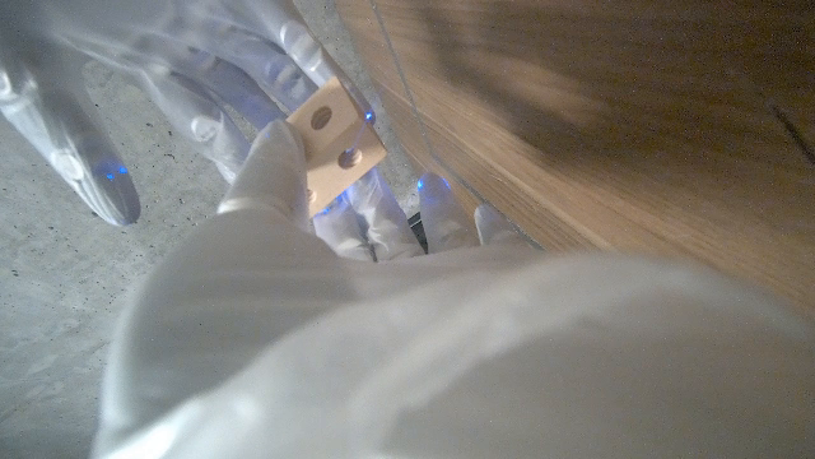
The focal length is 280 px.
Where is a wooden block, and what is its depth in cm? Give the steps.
Position in the image: (329, 121)
Opposite edges: (295, 112), (353, 182)
Size in the image = sqrt((353 - 295)**2 + (182 - 112)**2) = 91 px
Actual size ~ 3.8 cm
Depth = focal length * actual size / size in the image = 280 * 3.8 / 91 = 11.7 cm
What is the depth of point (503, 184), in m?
0.298
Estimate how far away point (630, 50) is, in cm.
11.6
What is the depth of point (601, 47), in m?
0.126
